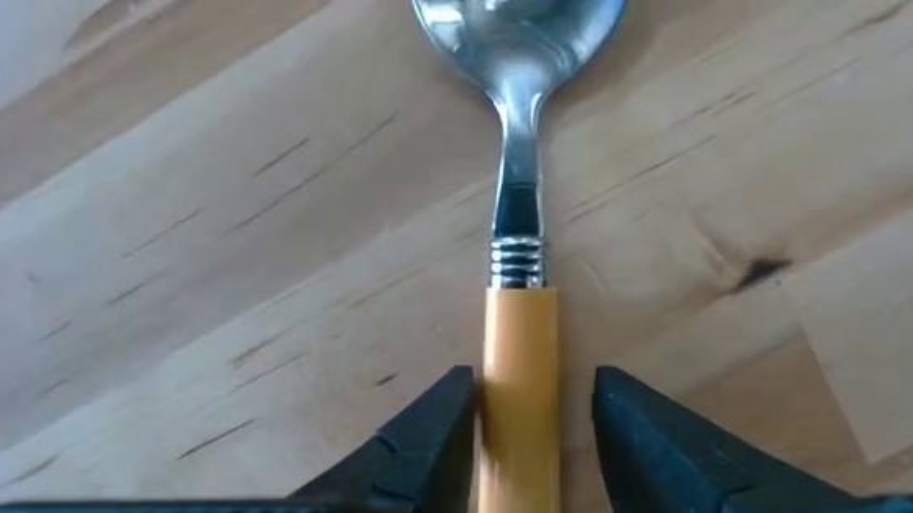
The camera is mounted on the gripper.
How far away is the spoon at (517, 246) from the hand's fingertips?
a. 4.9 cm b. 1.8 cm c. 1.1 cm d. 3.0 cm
d
